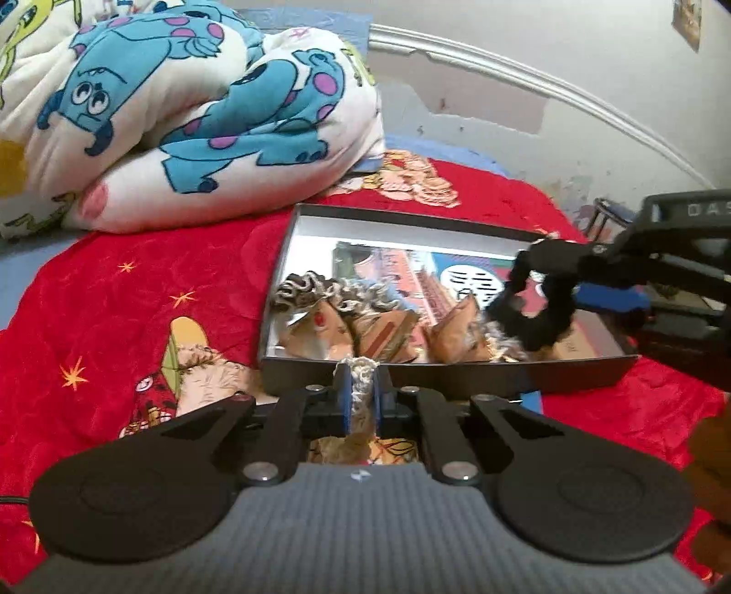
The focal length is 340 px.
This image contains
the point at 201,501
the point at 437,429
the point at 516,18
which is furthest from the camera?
the point at 516,18

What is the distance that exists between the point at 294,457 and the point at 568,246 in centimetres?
15.1

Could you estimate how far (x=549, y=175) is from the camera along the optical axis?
1.223 meters

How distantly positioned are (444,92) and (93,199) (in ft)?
3.635

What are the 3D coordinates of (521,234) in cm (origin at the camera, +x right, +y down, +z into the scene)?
(20.4, -7.1, 39.6)

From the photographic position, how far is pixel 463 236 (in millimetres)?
391

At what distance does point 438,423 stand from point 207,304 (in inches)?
9.71

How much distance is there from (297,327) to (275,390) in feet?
0.148

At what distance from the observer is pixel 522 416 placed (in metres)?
0.080

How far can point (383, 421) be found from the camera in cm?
9.5

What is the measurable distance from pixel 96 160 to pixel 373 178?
1.421 ft

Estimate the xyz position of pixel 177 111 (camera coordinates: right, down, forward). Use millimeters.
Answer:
(-230, -224, 338)

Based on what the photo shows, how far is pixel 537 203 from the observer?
63.3 cm

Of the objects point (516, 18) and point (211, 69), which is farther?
point (516, 18)

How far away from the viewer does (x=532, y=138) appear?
112.8 centimetres

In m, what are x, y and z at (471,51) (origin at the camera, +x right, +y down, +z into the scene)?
(0.383, -0.836, 0.930)

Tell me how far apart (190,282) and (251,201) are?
0.137 meters

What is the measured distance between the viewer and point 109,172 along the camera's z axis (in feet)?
1.035

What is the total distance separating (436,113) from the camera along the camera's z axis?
106.7 cm

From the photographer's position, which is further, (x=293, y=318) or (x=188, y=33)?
(x=188, y=33)

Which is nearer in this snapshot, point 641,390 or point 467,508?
point 467,508

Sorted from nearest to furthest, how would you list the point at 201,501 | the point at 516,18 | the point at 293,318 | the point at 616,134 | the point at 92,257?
the point at 201,501, the point at 293,318, the point at 92,257, the point at 516,18, the point at 616,134

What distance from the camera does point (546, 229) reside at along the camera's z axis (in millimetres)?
517
